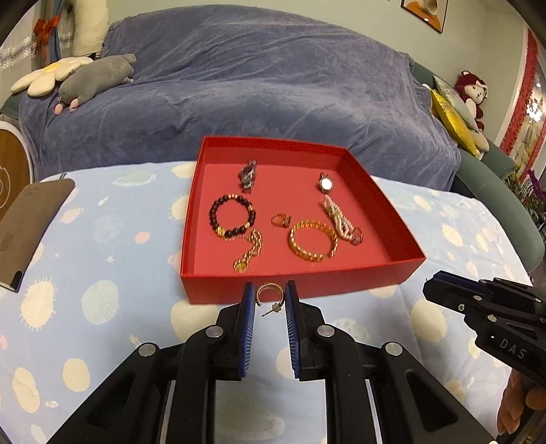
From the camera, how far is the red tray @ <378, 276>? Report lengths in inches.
7.8in, roughly.
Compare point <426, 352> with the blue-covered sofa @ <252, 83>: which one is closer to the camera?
It's point <426, 352>.
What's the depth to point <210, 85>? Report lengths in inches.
Point <210, 85> sits about 30.3in away.
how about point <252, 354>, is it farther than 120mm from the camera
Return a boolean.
True
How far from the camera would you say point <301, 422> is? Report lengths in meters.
That's 0.117m.
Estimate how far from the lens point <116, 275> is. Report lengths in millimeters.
I'd estimate 179mm.
